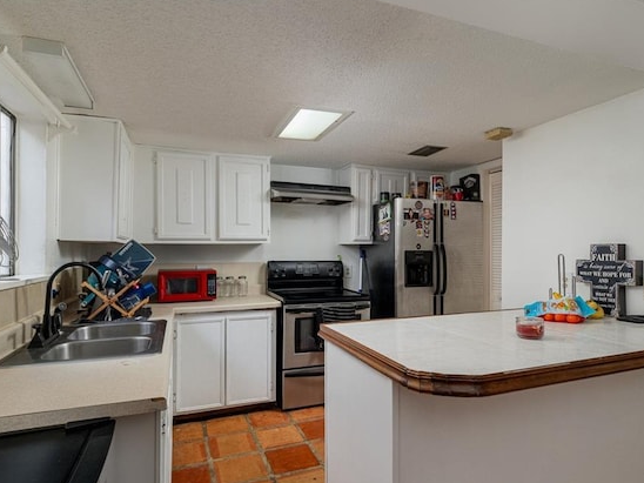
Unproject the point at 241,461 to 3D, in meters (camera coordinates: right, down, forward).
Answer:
(-0.51, 1.40, 2.50)

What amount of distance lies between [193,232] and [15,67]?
1920 mm

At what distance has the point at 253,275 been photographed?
12.7ft

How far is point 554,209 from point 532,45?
1.20 m

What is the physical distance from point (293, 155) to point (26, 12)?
2.28 metres

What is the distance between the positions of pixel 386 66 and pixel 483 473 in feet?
5.67

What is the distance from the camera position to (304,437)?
9.15ft

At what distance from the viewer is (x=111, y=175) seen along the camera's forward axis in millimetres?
2598

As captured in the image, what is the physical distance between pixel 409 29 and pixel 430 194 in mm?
2446

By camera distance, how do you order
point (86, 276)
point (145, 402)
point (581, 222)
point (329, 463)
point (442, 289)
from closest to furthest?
point (145, 402) → point (329, 463) → point (581, 222) → point (86, 276) → point (442, 289)

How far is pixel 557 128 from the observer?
243 centimetres

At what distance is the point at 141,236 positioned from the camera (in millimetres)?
3257

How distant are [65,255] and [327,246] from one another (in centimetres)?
232

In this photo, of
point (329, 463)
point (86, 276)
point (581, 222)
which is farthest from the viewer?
point (86, 276)

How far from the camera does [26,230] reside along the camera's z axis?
2210mm

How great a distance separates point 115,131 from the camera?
103 inches

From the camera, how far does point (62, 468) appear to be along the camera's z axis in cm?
98

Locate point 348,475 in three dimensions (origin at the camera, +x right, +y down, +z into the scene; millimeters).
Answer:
(109, 943, 1555)

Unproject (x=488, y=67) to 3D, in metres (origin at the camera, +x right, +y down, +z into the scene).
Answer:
(0.79, -0.83, 1.80)

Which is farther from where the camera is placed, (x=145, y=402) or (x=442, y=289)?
(x=442, y=289)

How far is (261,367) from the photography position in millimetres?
3250

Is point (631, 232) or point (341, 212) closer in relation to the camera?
point (631, 232)

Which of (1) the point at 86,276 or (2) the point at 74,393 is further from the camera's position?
(1) the point at 86,276
